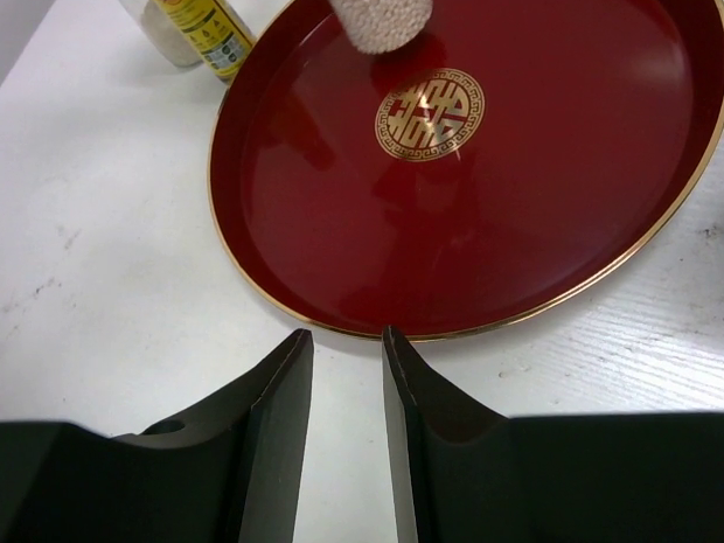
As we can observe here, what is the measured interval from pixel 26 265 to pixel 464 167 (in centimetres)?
38.8

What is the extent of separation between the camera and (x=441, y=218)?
0.26 meters

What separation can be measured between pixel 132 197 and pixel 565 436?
411mm

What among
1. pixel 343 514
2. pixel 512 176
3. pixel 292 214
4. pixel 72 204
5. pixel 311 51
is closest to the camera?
pixel 343 514

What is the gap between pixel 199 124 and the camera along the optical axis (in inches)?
14.99

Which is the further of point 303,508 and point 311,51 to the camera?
point 311,51

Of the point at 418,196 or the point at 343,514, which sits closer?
the point at 343,514

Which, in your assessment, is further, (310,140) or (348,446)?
(310,140)

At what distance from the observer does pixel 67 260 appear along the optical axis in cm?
38.5

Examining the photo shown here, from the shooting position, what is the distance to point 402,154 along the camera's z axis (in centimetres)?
28.7

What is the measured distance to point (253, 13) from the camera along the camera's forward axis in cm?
40.4

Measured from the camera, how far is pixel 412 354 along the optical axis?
0.12 m

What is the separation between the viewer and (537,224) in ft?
0.78

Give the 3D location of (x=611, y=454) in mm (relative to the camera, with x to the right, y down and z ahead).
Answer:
(18, 13, 32)

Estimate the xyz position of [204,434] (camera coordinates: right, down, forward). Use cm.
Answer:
(-2.3, 2.4, 6.7)

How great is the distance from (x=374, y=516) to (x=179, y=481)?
0.660ft

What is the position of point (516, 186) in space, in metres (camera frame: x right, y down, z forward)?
(0.084, -0.046, 0.251)

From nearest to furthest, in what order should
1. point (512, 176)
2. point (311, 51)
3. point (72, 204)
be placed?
point (512, 176) → point (311, 51) → point (72, 204)

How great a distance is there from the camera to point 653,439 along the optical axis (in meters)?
0.03

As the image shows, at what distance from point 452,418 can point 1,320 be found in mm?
453

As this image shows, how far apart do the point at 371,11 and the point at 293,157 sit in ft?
0.34

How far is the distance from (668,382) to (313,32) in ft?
1.09

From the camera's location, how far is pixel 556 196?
0.24 m
